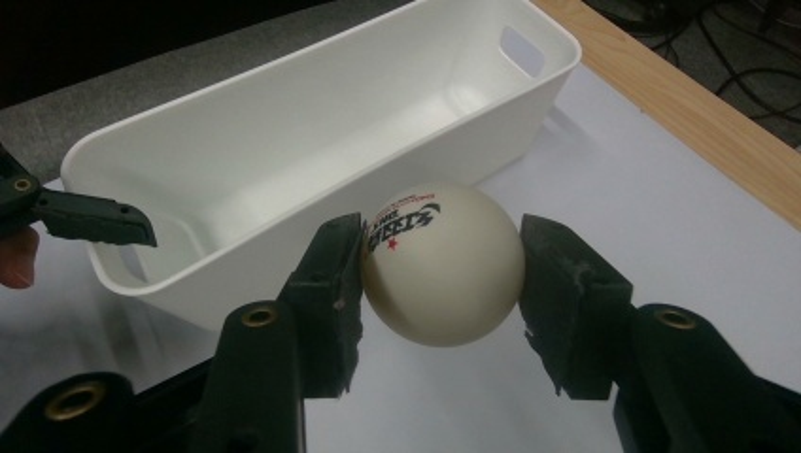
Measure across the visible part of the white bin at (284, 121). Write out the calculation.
Actual span ~ 26.6 cm
Edge pixels: (89, 257), (579, 58)
Span in pixels = sqrt((579 - 89)**2 + (257 - 58)**2) = 529 px
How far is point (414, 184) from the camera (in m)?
0.240
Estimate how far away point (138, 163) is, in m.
0.227
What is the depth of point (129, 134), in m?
0.211
